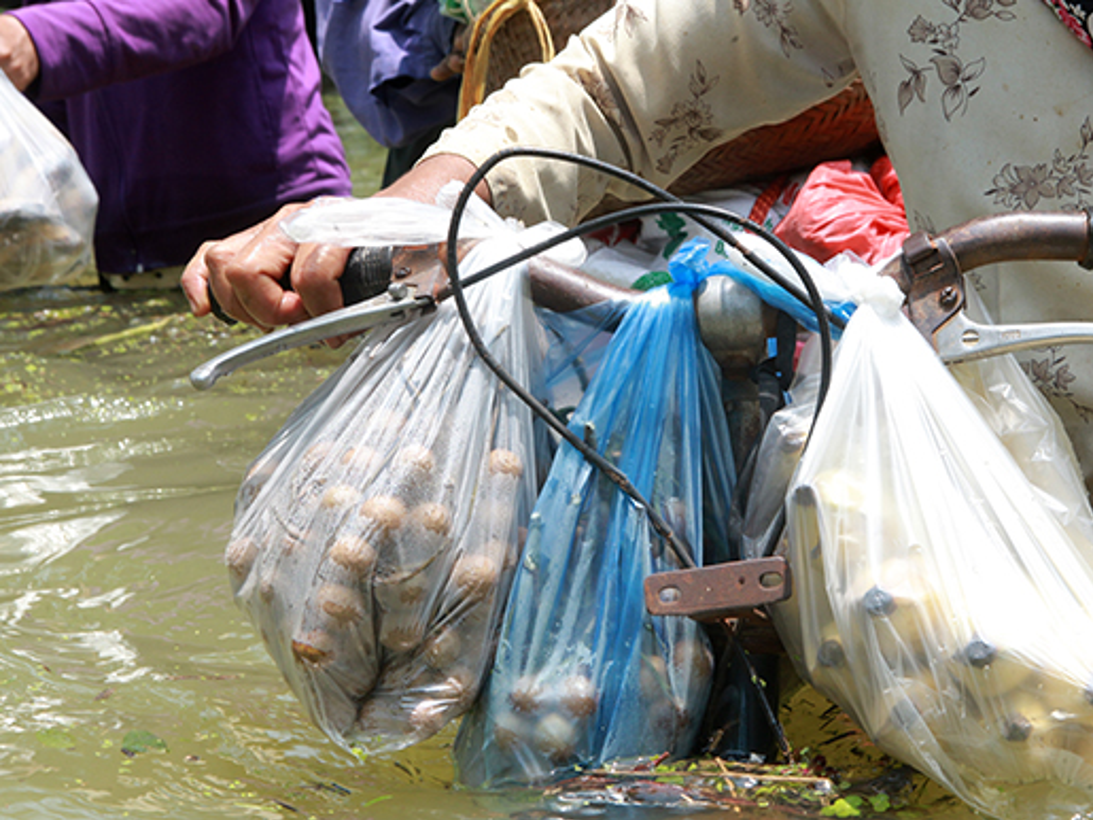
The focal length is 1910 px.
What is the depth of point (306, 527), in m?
0.93
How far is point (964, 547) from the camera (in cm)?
88.9
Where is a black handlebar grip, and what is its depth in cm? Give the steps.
Location: (351, 283)
Opposite edges: (211, 311), (393, 266)
Size in the image = √((393 − 211)² + (311 − 266)²) = 187 px
Real size ≈ 10.1 cm
Depth = focal length × real size / size in the image = 1910 × 10.1 / 187 = 103.2 cm
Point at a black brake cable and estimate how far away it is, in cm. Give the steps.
Location: (554, 419)
Opposite edges: (542, 151), (792, 759)
Size in the image = √((792 − 542)² + (759 − 151)²) = 657 px
Real size ≈ 33.2 cm
Depth = focal length × real size / size in the image = 1910 × 33.2 / 657 = 96.5 cm
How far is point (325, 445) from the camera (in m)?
0.95
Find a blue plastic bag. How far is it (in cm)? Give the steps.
Location: (605, 559)
Opposite edges: (550, 776), (695, 279)
Size in the image = √((695 − 550)² + (776 − 279)²) = 518 px
Real size ≈ 25.9 cm
Depth = focal length × real size / size in the image = 1910 × 25.9 / 518 = 95.5 cm
